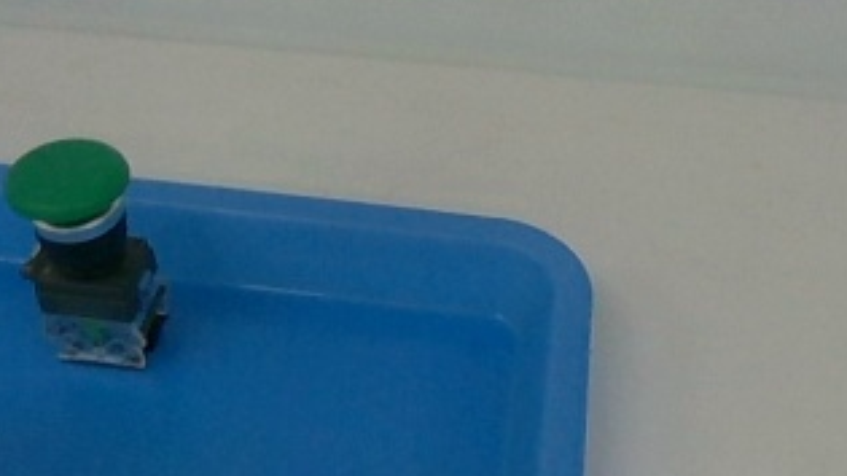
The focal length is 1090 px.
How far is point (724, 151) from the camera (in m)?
0.493
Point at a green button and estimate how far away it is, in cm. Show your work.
Location: (65, 184)
Opposite edges: (6, 181), (127, 181)
Size in pixels = 127 - 6 = 121 px
Real size ~ 3.7 cm
Distance from the camera = focal length * real size / size in pixels = 1090 * 3.7 / 121 = 33.3 cm
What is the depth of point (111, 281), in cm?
35.5
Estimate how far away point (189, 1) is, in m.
0.548
